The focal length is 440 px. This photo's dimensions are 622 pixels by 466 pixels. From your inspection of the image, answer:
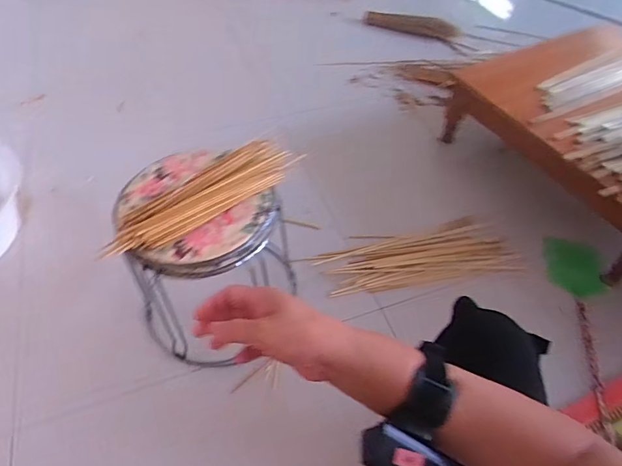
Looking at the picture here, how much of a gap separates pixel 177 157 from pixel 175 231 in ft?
0.671

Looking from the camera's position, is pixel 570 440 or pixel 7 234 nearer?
pixel 570 440

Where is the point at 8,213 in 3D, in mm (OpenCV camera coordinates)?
(-771, -51, 1122)

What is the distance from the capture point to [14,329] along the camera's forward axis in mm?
965

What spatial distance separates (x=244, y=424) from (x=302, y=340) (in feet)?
2.036

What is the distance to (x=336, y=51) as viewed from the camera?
1.798 m

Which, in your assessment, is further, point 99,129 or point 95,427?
point 99,129

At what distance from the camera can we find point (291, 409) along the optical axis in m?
0.866

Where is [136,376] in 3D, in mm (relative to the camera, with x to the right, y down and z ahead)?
(-376, 310, 949)

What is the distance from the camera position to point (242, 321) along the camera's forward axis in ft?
1.206

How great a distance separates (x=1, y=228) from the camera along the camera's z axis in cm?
109.4

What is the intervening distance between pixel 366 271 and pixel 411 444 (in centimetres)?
72.6

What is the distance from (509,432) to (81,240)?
113.0cm

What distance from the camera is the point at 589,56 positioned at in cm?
128.3

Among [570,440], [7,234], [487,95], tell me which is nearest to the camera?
[570,440]

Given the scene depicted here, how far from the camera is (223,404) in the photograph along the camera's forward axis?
909 millimetres

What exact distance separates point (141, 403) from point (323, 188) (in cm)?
80.4

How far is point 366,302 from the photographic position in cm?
102.8

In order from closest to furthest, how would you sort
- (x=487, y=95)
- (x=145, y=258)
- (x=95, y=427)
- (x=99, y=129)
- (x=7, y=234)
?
(x=145, y=258)
(x=95, y=427)
(x=7, y=234)
(x=487, y=95)
(x=99, y=129)

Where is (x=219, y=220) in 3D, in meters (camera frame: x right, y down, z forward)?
(-0.159, -0.021, 0.761)

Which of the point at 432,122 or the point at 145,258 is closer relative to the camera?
the point at 145,258

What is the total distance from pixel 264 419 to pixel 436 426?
1.964 feet

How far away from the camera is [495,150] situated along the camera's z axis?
1184mm
